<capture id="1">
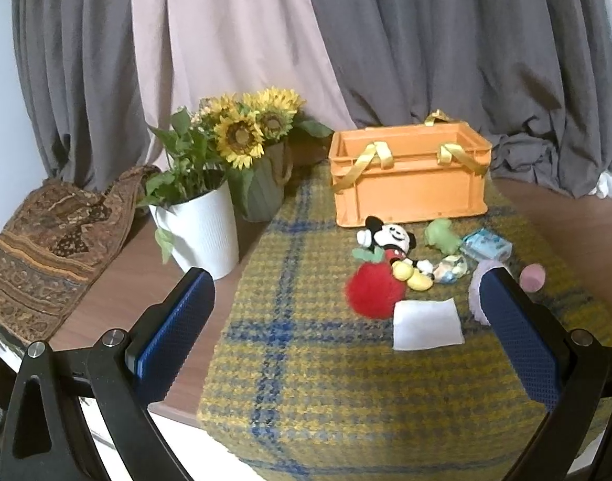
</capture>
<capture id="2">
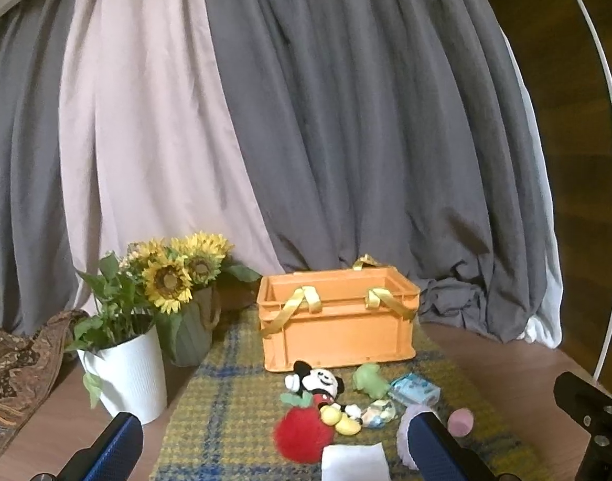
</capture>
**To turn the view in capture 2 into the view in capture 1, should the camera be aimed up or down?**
down

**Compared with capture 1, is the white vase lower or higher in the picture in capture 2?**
lower

